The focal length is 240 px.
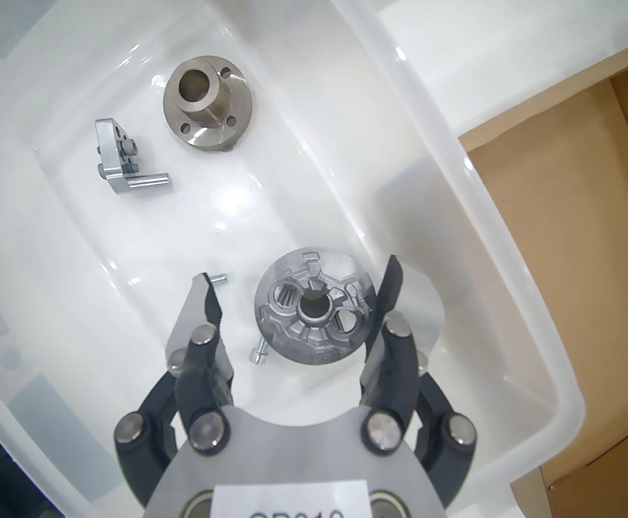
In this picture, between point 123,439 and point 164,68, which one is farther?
point 164,68

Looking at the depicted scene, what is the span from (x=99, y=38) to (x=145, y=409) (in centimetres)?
23.5

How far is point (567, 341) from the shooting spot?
6.53 inches

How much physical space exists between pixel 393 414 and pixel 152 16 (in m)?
0.256

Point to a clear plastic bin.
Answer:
(495, 255)

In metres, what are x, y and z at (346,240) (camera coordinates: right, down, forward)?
(0.024, -0.007, 0.160)

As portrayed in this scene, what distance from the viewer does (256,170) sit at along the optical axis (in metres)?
0.158

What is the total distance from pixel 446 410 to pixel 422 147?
149mm

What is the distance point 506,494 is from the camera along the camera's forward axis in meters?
0.182

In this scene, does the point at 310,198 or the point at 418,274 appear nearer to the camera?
the point at 418,274

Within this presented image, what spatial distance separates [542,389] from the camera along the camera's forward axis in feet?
0.549

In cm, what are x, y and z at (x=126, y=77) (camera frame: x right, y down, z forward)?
(-12.8, -12.0, 15.2)

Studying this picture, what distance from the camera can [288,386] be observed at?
17.1 centimetres

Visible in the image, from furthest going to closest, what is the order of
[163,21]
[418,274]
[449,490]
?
[163,21] → [418,274] → [449,490]

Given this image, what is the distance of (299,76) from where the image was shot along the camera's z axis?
5.98 inches

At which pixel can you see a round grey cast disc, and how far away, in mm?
(314, 314), 106 mm

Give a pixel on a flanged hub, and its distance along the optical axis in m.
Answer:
(208, 108), 0.137 m

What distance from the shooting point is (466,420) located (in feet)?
0.228

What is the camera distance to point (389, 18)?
148mm

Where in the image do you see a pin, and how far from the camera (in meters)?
(150, 181), 0.151 meters

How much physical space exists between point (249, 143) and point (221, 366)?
5.31 inches
